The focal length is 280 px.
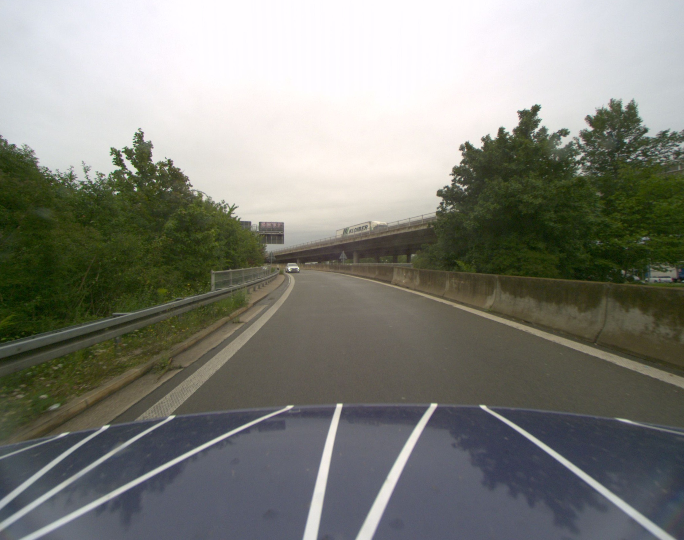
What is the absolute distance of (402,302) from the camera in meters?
11.0

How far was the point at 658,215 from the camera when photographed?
968 centimetres

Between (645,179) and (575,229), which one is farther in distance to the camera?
(645,179)

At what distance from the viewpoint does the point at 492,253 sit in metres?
10.7

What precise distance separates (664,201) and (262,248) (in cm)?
3139

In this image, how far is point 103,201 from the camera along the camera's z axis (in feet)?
33.8

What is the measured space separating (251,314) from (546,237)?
1139cm

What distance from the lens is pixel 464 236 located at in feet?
40.3

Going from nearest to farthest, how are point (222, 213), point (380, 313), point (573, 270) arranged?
point (380, 313)
point (573, 270)
point (222, 213)

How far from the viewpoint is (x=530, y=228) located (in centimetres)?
1037

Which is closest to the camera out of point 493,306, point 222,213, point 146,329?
point 146,329

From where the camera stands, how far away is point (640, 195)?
10.5m

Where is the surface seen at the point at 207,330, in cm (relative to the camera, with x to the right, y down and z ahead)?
(-329, 147, 683)

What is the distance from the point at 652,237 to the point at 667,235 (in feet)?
4.00

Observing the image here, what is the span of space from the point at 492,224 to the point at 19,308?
43.5ft

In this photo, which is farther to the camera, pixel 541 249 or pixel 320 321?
pixel 541 249

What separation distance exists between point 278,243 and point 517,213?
48149 millimetres

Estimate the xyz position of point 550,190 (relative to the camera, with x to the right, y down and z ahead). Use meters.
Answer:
(7.16, -2.73, 9.59)

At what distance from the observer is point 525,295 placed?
6.40 meters

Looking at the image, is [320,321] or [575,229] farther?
[575,229]

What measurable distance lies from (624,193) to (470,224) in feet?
29.5

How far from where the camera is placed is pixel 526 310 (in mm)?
6377

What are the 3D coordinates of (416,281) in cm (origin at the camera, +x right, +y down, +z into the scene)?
(364, 56, 1378)
